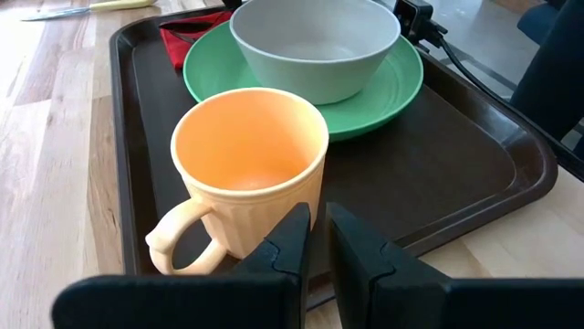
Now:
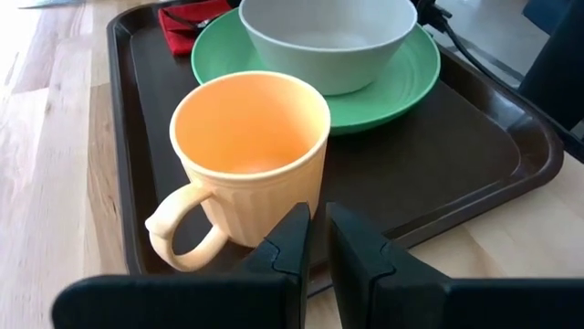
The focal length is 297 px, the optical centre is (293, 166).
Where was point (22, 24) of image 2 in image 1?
[26, 36]
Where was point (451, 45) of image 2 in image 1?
[444, 58]
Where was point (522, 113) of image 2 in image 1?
[517, 127]
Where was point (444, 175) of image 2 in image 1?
[441, 189]
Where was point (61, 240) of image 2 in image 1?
[60, 253]
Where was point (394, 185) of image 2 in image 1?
[392, 198]
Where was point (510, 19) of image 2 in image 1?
[505, 31]
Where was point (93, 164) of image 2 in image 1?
[93, 177]
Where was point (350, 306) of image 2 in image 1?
on the gripper
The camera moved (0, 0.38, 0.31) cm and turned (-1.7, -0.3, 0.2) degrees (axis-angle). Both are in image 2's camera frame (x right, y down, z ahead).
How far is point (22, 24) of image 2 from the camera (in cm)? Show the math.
Match in image 1: (26, 36)
Lens distortion: small
Corrected for the turn = (26, 36) rotated by (1.7, 0.3, -0.2) degrees = (25, 27)
Disparity in x = 25 − 22 = 3 px, too small to triangulate
Depth by eye ≈ 44.2 cm
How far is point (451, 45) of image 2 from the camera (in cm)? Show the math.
Match in image 1: (444, 58)
Lens distortion: small
Corrected for the turn = (444, 58) rotated by (1.7, 0.3, -0.2) degrees = (447, 47)
Disparity in x = 447 − 451 = -4 px, too small to triangulate
Depth by eye ≈ 40.1 cm
